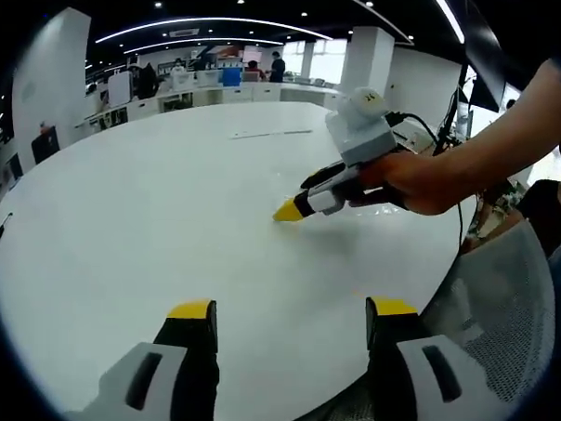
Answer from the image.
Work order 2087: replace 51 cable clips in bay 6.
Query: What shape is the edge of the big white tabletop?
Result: Curved
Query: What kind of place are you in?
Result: You are in an open-plan office with people in the background.
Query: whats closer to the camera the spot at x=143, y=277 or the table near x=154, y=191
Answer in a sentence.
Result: The nearer to the camera, of the spot at x=143, y=277 and the table near x=154, y=191, is the spot at x=143, y=277.
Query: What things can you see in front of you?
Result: A table, a hand holding a yellow-tipped device, pillars, ceiling lights and people
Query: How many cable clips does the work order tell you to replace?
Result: 51 cable clips
